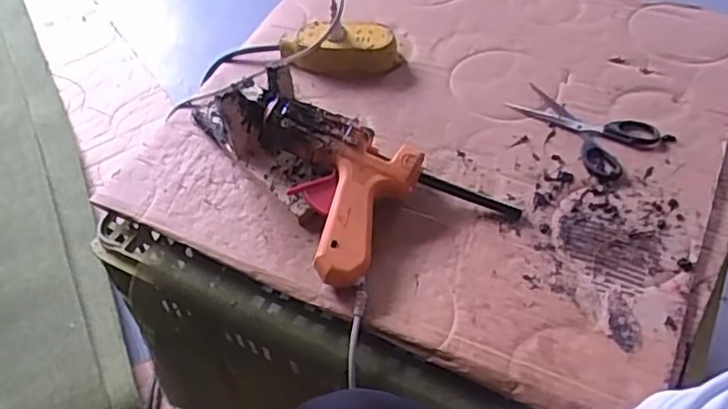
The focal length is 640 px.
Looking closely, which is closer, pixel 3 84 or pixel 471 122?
pixel 471 122

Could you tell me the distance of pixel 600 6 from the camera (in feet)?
2.66

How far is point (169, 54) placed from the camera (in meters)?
1.35

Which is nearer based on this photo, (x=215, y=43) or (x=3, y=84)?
(x=3, y=84)

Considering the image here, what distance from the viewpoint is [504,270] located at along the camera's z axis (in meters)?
0.57

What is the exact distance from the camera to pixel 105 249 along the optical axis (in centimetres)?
64.0

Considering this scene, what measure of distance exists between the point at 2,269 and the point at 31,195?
0.15 metres

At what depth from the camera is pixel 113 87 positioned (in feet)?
4.16

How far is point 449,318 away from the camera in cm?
53.4

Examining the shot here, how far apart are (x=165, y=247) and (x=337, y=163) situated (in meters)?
0.19

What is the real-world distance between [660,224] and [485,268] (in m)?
0.17

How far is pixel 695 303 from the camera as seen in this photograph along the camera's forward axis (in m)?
0.54

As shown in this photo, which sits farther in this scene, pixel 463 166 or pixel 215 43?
pixel 215 43

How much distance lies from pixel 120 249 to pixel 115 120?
66.3 centimetres

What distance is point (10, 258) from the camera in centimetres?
94.0

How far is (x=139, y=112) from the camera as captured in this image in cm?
121.2

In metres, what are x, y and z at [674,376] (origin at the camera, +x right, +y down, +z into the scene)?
(0.241, 0.134, 0.497)

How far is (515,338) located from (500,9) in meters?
0.47

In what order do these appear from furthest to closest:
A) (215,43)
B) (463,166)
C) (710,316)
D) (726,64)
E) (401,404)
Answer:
(215,43), (726,64), (463,166), (710,316), (401,404)

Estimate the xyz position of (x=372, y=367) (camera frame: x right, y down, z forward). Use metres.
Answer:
(0.007, 0.141, 0.539)

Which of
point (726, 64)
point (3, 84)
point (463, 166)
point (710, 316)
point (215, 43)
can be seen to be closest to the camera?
point (710, 316)

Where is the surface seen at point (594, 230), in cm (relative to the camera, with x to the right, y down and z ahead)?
(21.1, 2.4, 59.4)

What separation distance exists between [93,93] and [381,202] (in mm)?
893
